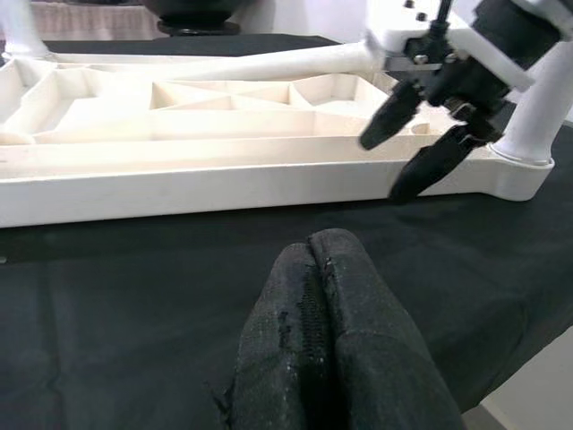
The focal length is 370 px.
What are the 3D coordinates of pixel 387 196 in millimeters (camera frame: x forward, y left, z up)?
(301, -81, 16)

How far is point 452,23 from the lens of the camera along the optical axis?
0.679 feet

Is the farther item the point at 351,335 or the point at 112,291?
the point at 112,291

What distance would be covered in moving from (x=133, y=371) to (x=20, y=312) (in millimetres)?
74

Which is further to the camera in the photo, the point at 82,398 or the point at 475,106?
the point at 475,106

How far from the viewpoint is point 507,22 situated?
21.0cm

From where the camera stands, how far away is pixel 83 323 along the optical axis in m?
0.19

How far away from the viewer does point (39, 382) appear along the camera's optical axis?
0.526ft

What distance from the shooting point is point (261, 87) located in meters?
0.38

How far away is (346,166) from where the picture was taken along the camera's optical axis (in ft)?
0.89

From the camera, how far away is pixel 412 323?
6.4 centimetres

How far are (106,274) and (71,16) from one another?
1.39 meters

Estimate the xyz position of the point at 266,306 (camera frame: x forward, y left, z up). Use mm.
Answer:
(69, 4, -17)

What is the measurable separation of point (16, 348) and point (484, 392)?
277mm

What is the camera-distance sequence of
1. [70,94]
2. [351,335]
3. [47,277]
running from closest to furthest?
[351,335], [47,277], [70,94]

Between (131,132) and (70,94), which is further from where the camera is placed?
(70,94)

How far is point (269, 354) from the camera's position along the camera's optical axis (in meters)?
0.06

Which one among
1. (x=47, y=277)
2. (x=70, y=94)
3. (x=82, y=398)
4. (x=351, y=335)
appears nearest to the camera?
(x=351, y=335)

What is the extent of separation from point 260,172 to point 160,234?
0.08m

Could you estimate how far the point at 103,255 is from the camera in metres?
0.22

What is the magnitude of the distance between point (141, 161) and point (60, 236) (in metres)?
0.07

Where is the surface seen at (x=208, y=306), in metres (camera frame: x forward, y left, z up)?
(0.202, 0.045, -0.050)

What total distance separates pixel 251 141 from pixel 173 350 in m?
0.14
